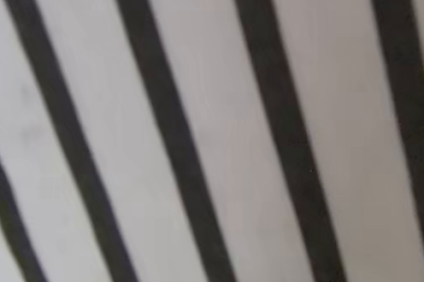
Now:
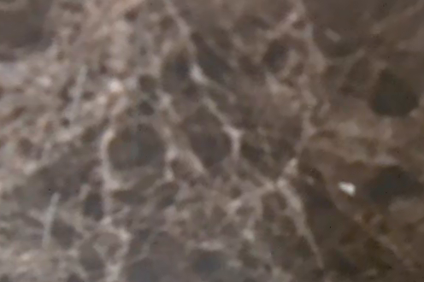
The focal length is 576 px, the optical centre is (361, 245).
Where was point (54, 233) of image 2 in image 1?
out of view
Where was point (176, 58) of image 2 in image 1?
out of view
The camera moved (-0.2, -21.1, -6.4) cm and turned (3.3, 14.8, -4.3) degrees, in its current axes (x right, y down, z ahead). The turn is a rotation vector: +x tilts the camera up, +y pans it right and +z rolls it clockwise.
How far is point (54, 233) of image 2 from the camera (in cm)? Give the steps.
Same point in image 1: out of view, so can't triangulate
Estimated depth ≈ 8.3 cm
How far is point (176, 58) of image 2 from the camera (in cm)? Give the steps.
Same point in image 1: out of view, so can't triangulate
Estimated depth ≈ 7.6 cm
